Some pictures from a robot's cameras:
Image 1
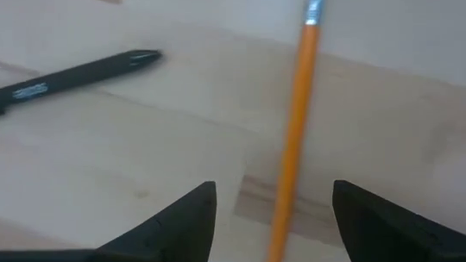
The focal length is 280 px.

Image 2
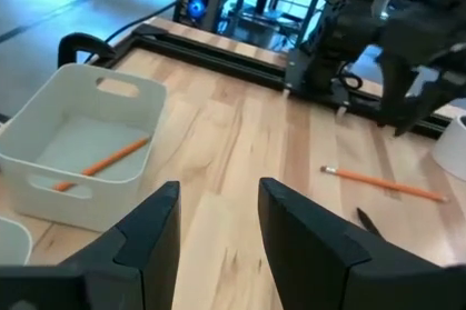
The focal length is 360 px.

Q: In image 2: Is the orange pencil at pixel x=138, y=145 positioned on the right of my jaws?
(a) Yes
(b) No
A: b
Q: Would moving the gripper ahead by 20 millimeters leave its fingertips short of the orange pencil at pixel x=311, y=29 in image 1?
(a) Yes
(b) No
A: a
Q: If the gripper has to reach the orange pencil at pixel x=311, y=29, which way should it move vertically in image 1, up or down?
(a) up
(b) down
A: a
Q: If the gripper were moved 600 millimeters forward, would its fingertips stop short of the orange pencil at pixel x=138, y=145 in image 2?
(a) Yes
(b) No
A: b
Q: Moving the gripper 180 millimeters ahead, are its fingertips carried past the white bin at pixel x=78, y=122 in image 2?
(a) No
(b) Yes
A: a
